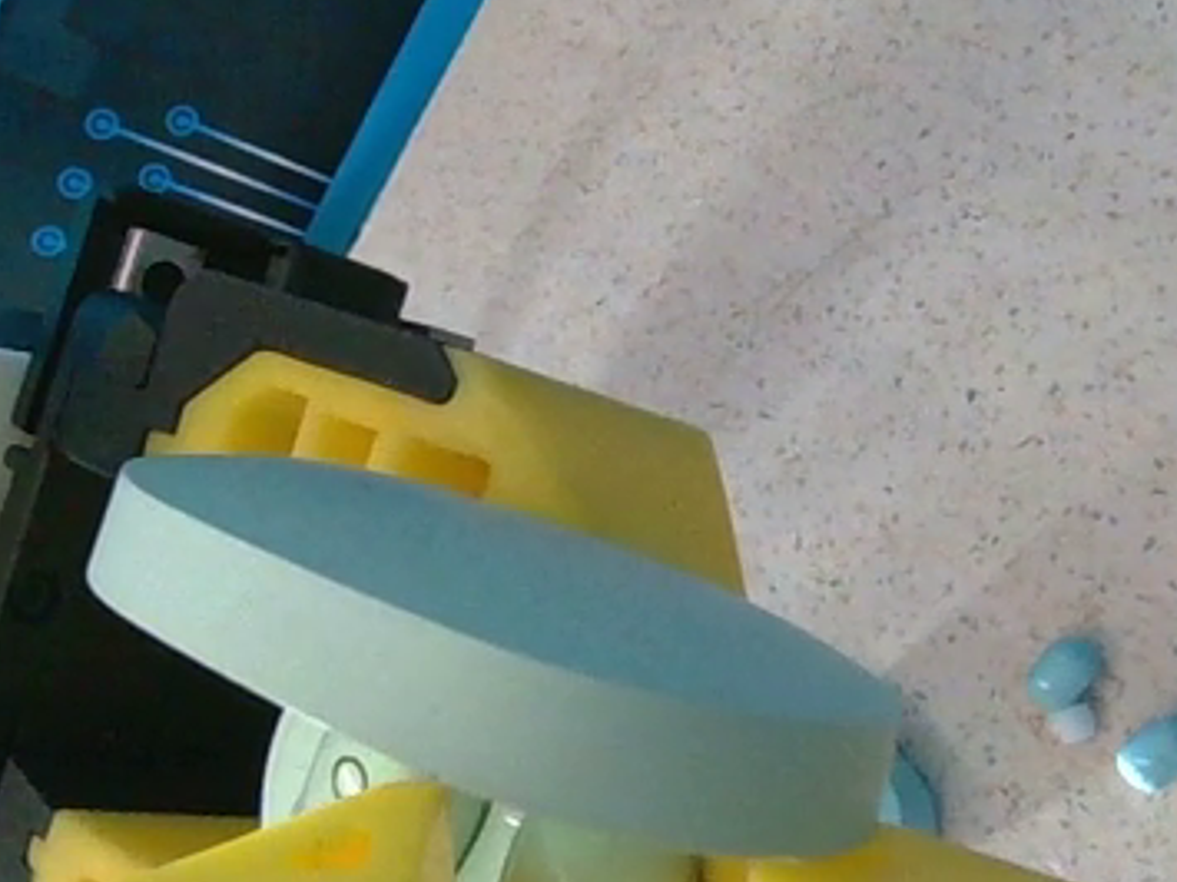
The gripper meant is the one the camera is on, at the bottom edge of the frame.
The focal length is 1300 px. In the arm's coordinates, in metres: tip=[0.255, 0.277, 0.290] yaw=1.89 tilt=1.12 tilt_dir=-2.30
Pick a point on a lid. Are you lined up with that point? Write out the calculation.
Lid: at (492, 651)
Going straight down, the gripper lands at: (581, 846)
Error right in the image ≈ 0.014 m (measured parallel to the ground, though from here the point appears left of the landing spot)
Error up in the image ≈ 0.009 m
Image right, in the arm's axes = (cos(yaw), sin(yaw)) = (cos(1.89), sin(1.89)) = (-0.314, 0.949)
Image up, in the arm's axes = (-sin(yaw), cos(yaw)) = (-0.949, -0.314)
Move = error right × image right + error up × image up = 0.014 × (-0.314, 0.949) + 0.009 × (-0.949, -0.314) = (-0.013, 0.010) m
Target = tip + move = (0.255, 0.277) + (-0.013, 0.010) = (0.242, 0.287) m
Length of the move = √((-0.013)² + 0.010²) = 0.016 m
Lined up (within 0.02 m)? 0.016 < 0.02, so yes
